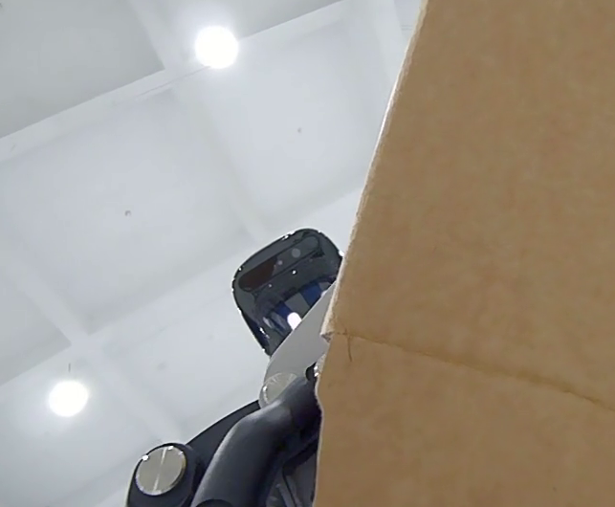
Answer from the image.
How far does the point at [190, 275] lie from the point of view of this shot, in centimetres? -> 435.6 centimetres.
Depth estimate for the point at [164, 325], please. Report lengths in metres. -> 4.497 metres.
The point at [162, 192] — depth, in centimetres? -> 400.7 centimetres.
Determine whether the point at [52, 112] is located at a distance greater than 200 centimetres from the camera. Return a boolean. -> True
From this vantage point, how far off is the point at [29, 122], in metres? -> 3.610 metres.
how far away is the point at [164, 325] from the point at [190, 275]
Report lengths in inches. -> 21.7 inches.
